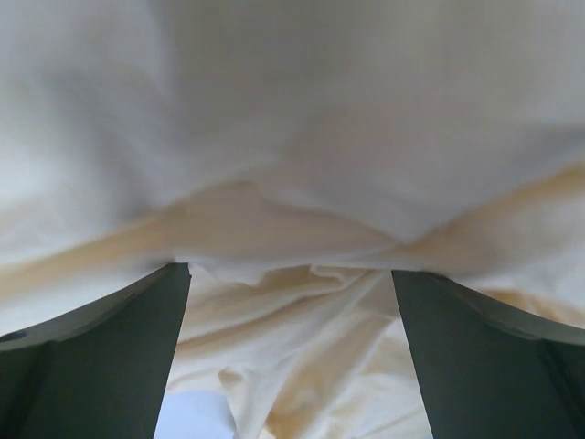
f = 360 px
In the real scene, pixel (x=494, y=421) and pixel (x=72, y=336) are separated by 9.3 centimeters, point to point.
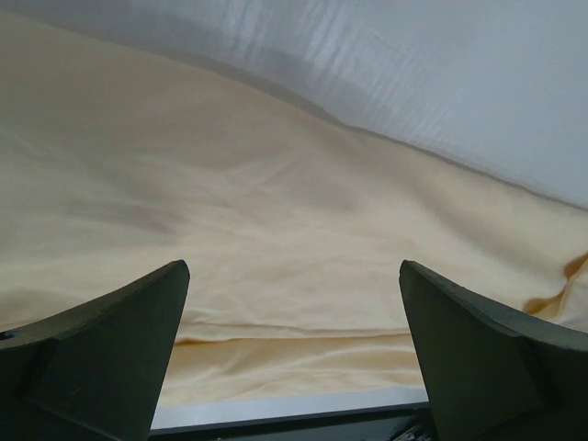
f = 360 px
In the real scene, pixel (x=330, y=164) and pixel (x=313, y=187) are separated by 1.3 centimeters, point to point.
